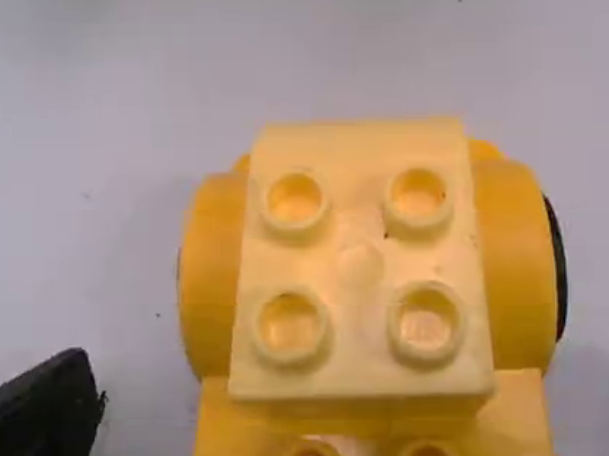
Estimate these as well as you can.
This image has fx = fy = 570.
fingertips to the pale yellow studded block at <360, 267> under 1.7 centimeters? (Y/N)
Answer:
N
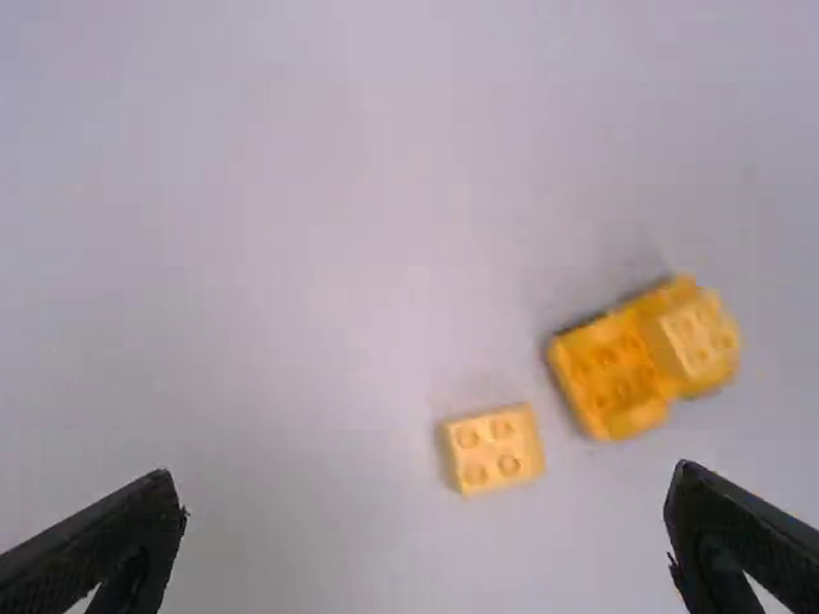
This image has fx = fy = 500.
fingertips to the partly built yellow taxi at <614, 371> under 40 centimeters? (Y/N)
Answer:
Y
